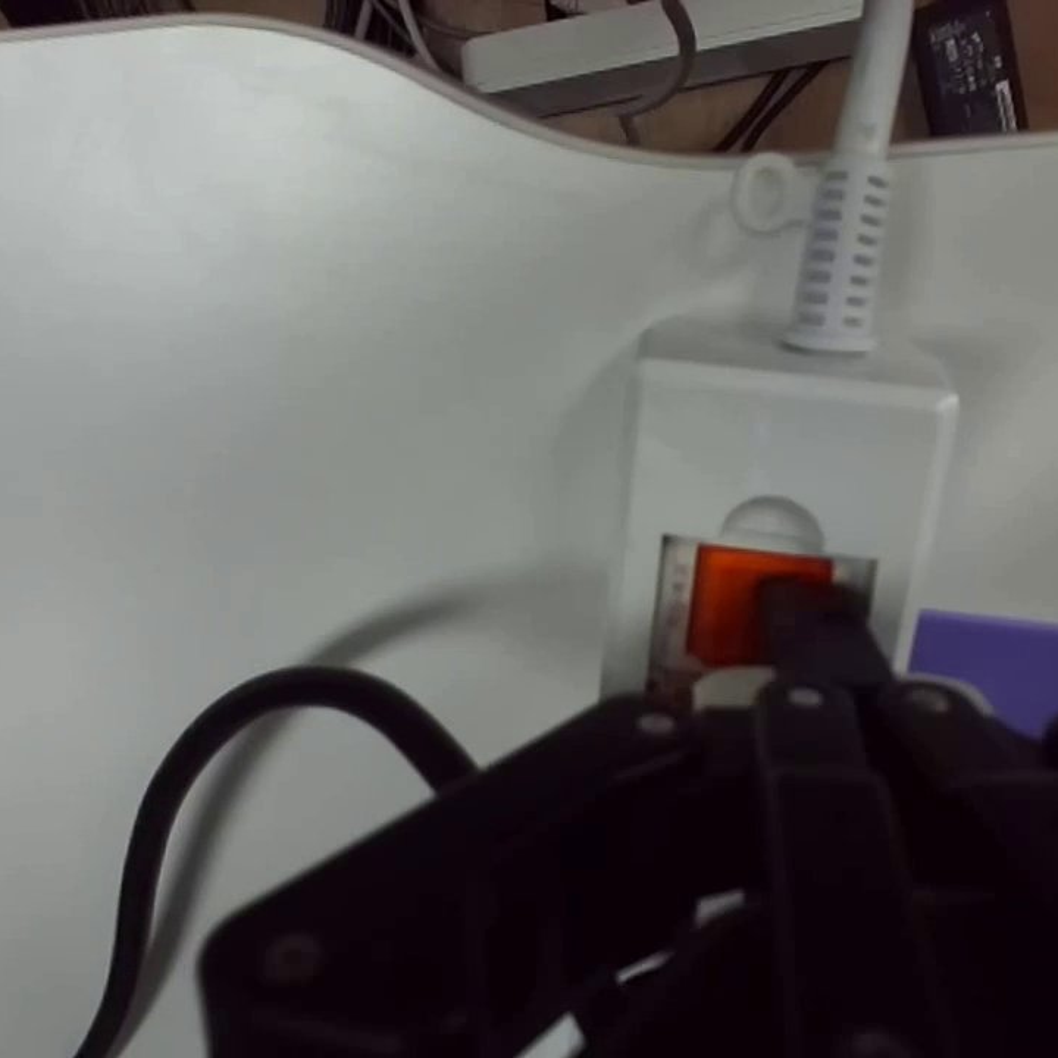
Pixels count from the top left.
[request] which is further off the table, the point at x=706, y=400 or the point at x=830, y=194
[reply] point at x=706, y=400
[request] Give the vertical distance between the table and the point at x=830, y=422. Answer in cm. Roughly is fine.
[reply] 4
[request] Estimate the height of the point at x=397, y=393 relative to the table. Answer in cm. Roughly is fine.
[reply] 0
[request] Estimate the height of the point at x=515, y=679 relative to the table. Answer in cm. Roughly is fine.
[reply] 0
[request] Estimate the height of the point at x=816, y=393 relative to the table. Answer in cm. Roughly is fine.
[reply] 4
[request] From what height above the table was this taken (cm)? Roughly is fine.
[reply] 19
